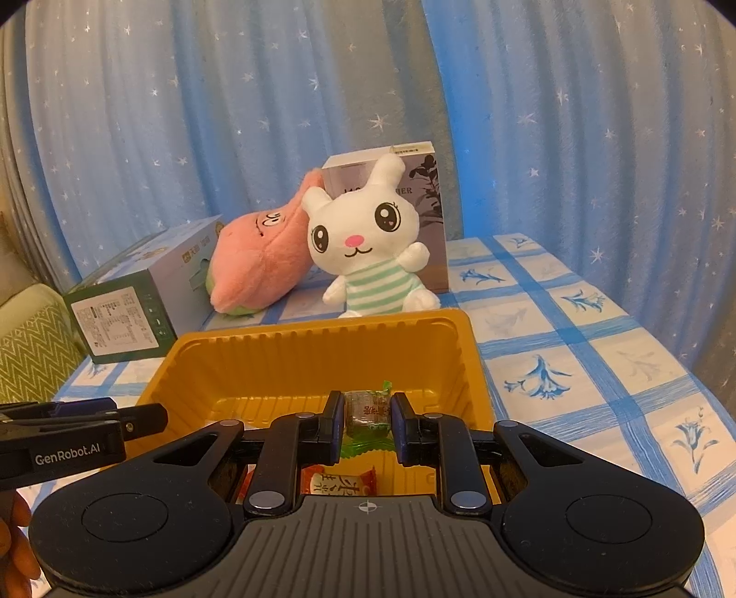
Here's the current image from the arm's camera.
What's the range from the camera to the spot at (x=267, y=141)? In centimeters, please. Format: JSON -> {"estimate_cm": 61.6}
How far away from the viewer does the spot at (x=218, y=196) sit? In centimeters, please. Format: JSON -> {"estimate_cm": 71.9}
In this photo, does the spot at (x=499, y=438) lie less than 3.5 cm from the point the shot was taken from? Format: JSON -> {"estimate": false}
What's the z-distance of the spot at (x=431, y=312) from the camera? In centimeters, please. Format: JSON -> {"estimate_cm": 28.0}
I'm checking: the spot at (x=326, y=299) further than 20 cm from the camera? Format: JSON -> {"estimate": true}
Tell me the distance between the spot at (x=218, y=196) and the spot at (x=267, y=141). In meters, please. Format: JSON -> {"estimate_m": 0.193}
